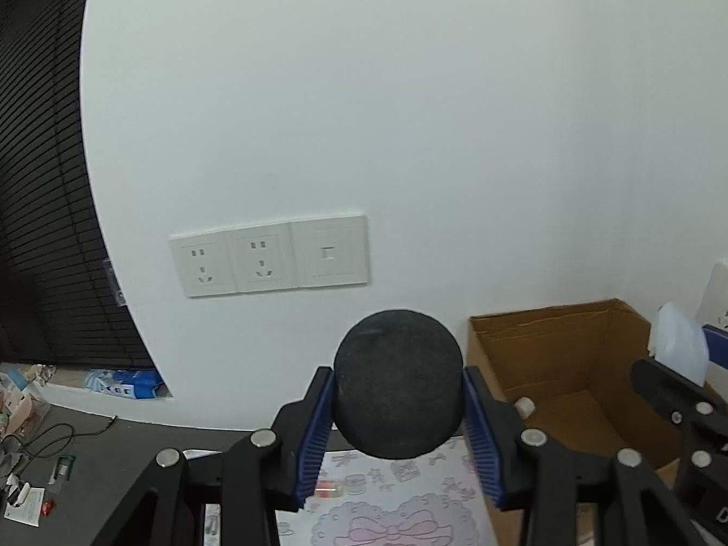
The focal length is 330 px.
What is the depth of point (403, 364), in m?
0.104
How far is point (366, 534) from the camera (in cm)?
36.0
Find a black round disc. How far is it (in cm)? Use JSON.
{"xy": [397, 405], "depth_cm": 10.0}
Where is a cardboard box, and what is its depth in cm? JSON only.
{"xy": [569, 359], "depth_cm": 49.9}
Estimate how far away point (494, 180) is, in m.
0.358
